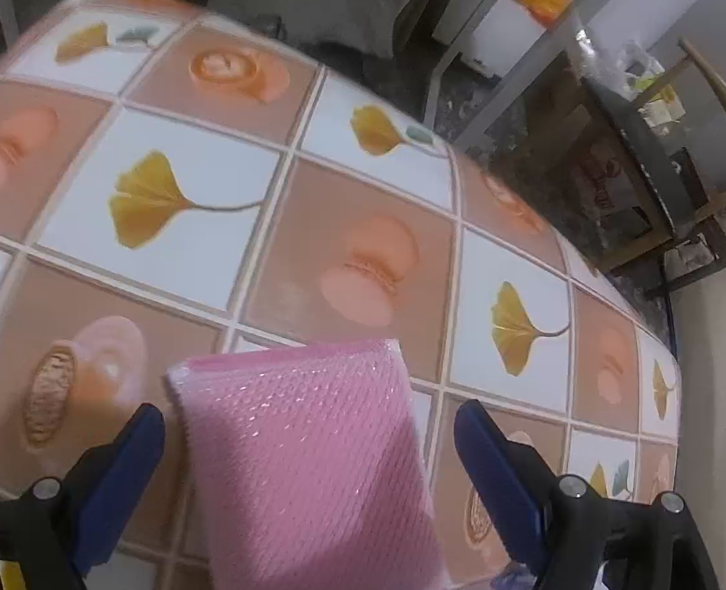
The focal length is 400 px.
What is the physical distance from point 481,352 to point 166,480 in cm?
15.9

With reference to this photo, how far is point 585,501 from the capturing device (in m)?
0.067

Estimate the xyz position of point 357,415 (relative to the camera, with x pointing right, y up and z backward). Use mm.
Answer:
(-1, -40, -131)

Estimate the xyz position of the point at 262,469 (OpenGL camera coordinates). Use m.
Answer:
(-0.030, -0.054, -0.112)

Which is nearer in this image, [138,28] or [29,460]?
[29,460]

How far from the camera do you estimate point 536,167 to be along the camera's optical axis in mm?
1177

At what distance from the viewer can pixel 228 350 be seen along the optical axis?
0.489 feet

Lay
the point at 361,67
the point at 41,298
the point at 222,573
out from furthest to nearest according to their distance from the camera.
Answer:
1. the point at 361,67
2. the point at 41,298
3. the point at 222,573

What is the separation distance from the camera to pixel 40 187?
0.438 ft

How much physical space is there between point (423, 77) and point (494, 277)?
1075 mm

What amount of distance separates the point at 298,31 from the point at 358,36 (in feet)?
0.582

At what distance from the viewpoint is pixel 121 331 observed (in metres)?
0.133

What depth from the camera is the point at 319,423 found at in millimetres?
124

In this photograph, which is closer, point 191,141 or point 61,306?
point 61,306

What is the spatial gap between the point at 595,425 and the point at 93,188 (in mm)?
317

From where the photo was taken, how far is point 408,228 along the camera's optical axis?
20.8 centimetres

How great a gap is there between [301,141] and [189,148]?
0.196 ft

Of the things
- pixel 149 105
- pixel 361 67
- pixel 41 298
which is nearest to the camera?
pixel 41 298

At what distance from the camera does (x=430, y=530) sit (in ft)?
0.413

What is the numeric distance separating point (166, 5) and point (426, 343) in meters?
0.299

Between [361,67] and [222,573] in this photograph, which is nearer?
[222,573]

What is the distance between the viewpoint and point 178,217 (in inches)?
6.27

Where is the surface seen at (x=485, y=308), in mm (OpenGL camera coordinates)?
(67, -7, -211)
